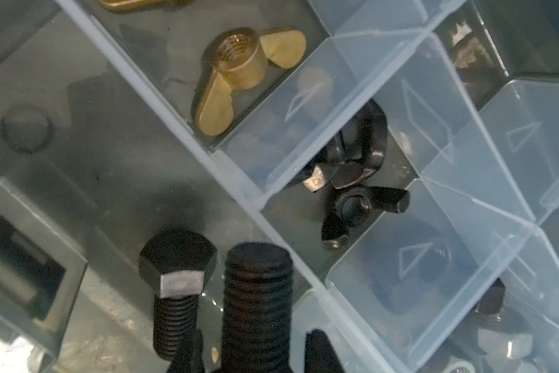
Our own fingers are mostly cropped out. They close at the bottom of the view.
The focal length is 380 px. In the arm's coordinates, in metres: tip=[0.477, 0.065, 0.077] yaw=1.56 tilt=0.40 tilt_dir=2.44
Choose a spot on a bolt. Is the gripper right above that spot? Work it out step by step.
Bolt: at (178, 254)
Where the gripper would land: (219, 268)
Gap right in the picture ~ -0.014 m
Gap up in the picture ~ 0.007 m
Picture right, in the arm's axes = (cos(yaw), sin(yaw)) = (cos(1.56), sin(1.56)) = (0.011, 1.000)
Picture up, in the arm's axes = (-sin(yaw), cos(yaw)) = (-1.000, 0.011)
Move = gap right * picture right + gap up * picture up = -0.014 * (0.011, 1.000) + 0.007 * (-1.000, 0.011) = (-0.007, -0.014) m
Goal = tip + move = (0.477, 0.065) + (-0.007, -0.014) = (0.470, 0.051) m
Length of the move = sqrt((-0.007)**2 + (-0.014)**2) = 0.016 m
Lined up (within 0.02 m)? 0.016 < 0.02, so yes
